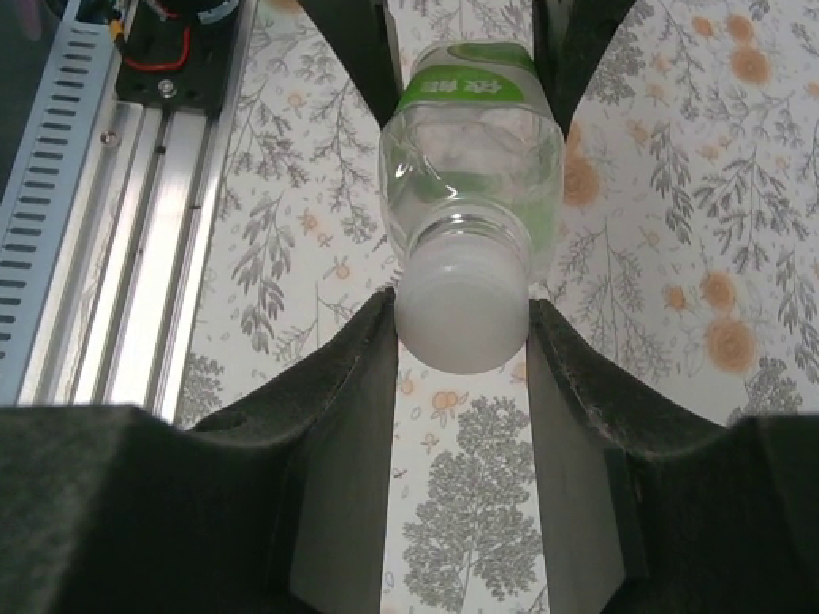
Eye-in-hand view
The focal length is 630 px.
Prompt: How far is the bottle from where the picture was taken? Roughly is fine. Write numbers in words.
Response: eighteen centimetres

Prompt: distance from camera to the white cap? Roughly is fine. Write numbers in words.
Response: fourteen centimetres

Prompt: How about the bottle, does it exceed 10 centimetres across? (yes/no)
Response: no

